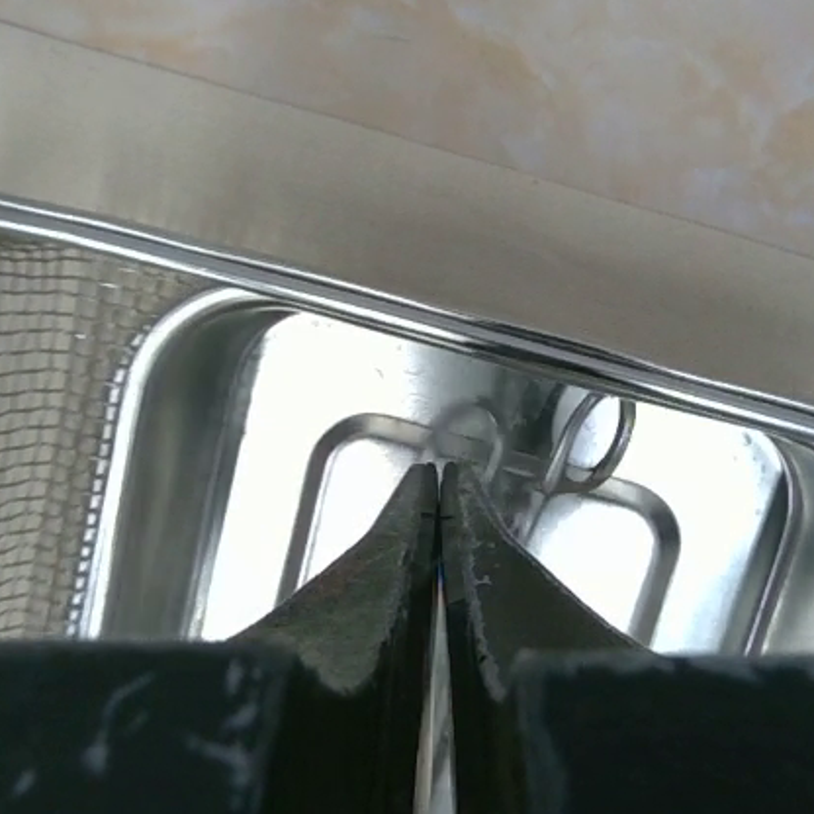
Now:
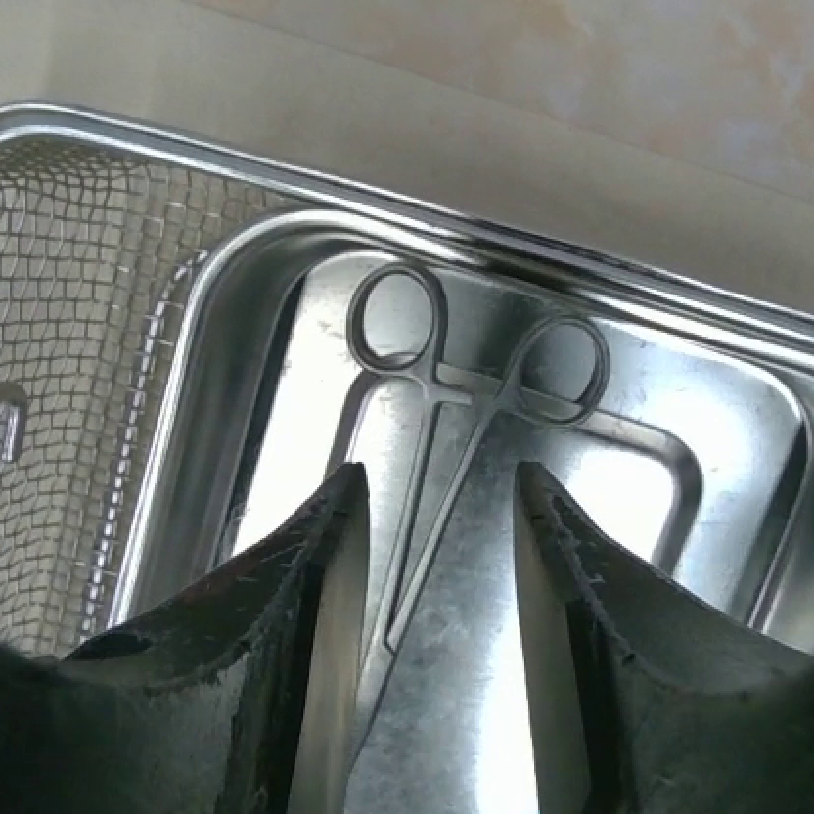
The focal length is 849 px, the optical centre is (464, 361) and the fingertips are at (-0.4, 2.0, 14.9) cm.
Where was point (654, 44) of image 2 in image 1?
[617, 89]
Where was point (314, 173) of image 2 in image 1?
[257, 262]
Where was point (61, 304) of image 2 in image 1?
[16, 376]
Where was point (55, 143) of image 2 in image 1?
out of view
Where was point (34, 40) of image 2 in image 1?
out of view
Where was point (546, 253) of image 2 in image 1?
[519, 344]
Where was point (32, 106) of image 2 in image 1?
out of view
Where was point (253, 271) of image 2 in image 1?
[205, 337]
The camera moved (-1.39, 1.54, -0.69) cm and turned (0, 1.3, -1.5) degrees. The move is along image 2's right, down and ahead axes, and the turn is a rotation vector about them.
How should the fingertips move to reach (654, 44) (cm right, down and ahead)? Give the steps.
In image 1: (617, 89)
Lens distortion: small
With the camera's turn undone = (617, 89) rotated by (0, -1.3, 1.5) degrees = (604, 94)
Parallax in x = 604 - 654 = -50 px
Pixels from centre = 604 - 464 = 140 px
Depth = (focal length * move right - pixels from centre * move ahead) / parallax = (849 * (-1.39) - 140 * (-0.69)) / (-50) = (-1180.11 - (-96.6)) / (-50) = -1083.51 / (-50) = 21.7 cm
Right of the camera = (x - centre x) * depth / focal length = (654 - 464) * 21.7 / 849 = 4.9 cm
Down from the camera = (y - centre y) * depth / focal length = (44 - 361) * 21.7 / 849 = -8.1 cm
Offset = (right, down, depth) - fingertips = (4.9, -8.1, 21.7) - (-0.4, 2.0, 14.9) = (5.3, -10.1, 6.8) cm
Between the fingers? no
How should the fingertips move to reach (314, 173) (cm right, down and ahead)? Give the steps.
In image 1: (257, 262)
Lens distortion: small
With the camera's turn undone = (257, 262) rotated by (0, -1.3, 1.5) degrees = (239, 256)
Parallax in y = 256 - 173 = 83 px
Pixels from centre = 256 - 361 = -105 px
Depth = (focal length * move down - pixels from centre * move ahead) / parallax = (849 * 1.54 - (-105) * (-0.69)) / 83 = (1307.46 - 72.45) / 83 = 1235.01 / 83 = 14.9 cm
Right of the camera = (x - centre x) * depth / focal length = (314 - 464) * 14.9 / 849 = -2.6 cm
Down from the camera = (y - centre y) * depth / focal length = (173 - 361) * 14.9 / 849 = -3.3 cm
Offset = (right, down, depth) - fingertips = (-2.6, -3.3, 14.9) - (-0.4, 2.0, 14.9) = (-2.2, -5.3, 0.0) cm
Between the fingers? no
